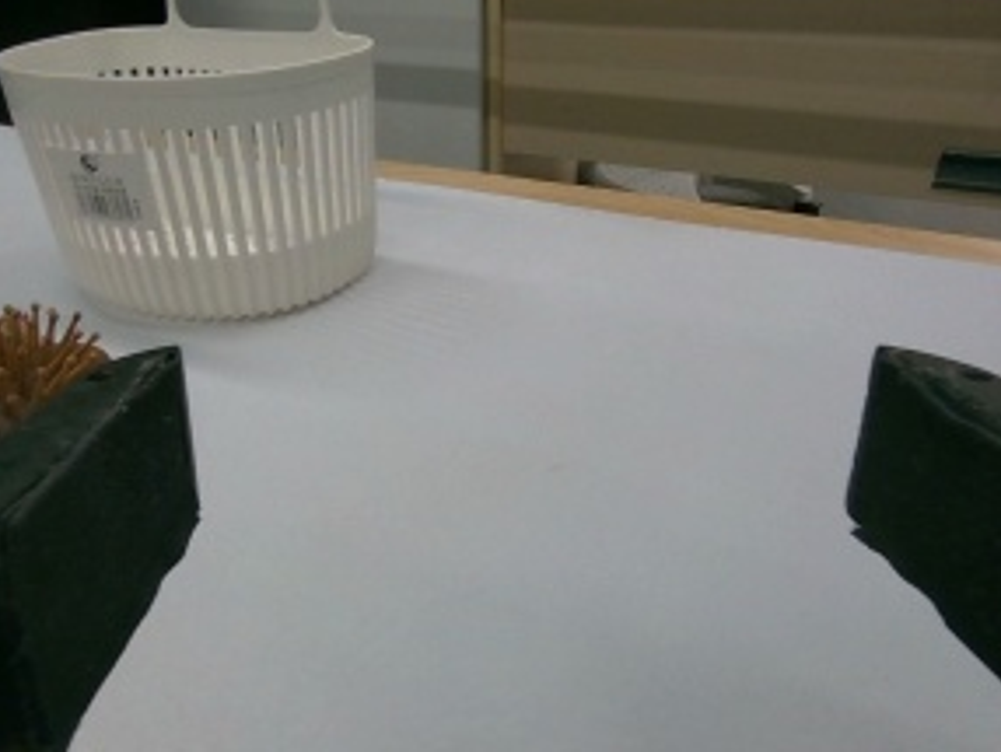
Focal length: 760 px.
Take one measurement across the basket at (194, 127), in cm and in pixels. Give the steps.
Real span ~ 14.1 cm
Opposite edges: (39, 184), (369, 67)
Span in the image = sqrt((369 - 39)**2 + (184 - 67)**2) = 350 px
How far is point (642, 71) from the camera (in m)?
1.356
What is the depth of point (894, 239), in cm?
43.4
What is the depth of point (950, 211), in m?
1.269
